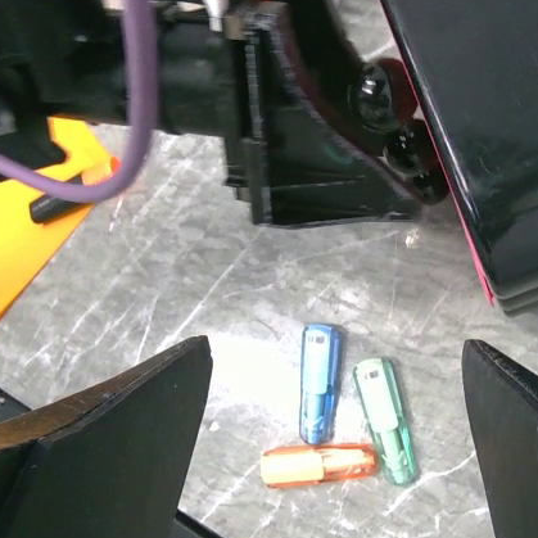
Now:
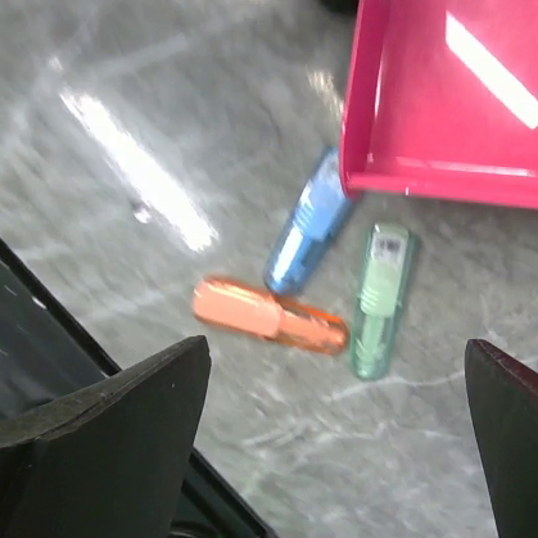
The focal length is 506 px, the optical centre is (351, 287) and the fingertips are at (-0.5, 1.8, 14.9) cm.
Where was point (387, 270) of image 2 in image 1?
[378, 392]
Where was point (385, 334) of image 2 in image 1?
[401, 442]
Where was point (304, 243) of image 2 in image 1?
[317, 399]
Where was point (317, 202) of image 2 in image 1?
[313, 367]
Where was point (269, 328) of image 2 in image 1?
[318, 472]
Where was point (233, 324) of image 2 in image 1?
[294, 480]
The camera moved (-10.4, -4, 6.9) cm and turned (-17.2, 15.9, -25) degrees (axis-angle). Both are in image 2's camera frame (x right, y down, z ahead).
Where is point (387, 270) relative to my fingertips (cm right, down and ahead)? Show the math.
Match in image 1: (378, 392)
Lens distortion: small
With the camera's turn undone = (378, 392) rotated by (17.2, -15.9, 25) degrees = (225, 214)
Shift in x = 225 − 387 = -162 px
Pixels from centre = 225 − 351 = -126 px
Depth = (focal length × move right − pixels from centre × move ahead) ÷ shift = (506 × (-10.4) − (-126) × 6.9) ÷ (-162) = (-5262.4 − (-869.4)) ÷ (-162) = -4393 ÷ (-162) = 27.1 cm
Right of the camera = (x − centre x) × depth ÷ focal length = (387 − 351) × 27.1 ÷ 506 = 1.9 cm
Down from the camera = (y − centre y) × depth ÷ focal length = (270 − 287) × 27.1 ÷ 506 = -0.9 cm
From the fingertips = (right, down, depth) − fingertips = (1.9, -0.9, 27.1) − (-0.5, 1.8, 14.9) = (2.4, -2.7, 12.2) cm
If I closed now, would that point be between the fingertips? no
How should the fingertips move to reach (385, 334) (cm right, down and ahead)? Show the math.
Match in image 1: (401, 442)
Lens distortion: small
With the camera's turn undone = (401, 442) rotated by (17.2, -15.9, 25) degrees = (227, 267)
Shift in x = 227 − 385 = -158 px
Pixels from centre = 227 − 351 = -124 px
Depth = (focal length × move right − pixels from centre × move ahead) ÷ shift = (506 × (-10.4) − (-124) × 6.9) ÷ (-158) = (-5262.4 − (-855.6)) ÷ (-158) = -4406.8 ÷ (-158) = 27.9 cm
Right of the camera = (x − centre x) × depth ÷ focal length = (385 − 351) × 27.9 ÷ 506 = 1.9 cm
Down from the camera = (y − centre y) × depth ÷ focal length = (334 − 287) × 27.9 ÷ 506 = 2.6 cm
From the fingertips = (right, down, depth) − fingertips = (1.9, 2.6, 27.9) − (-0.5, 1.8, 14.9) = (2.4, 0.8, 13.0) cm
If I closed now, would that point be between the fingertips? no
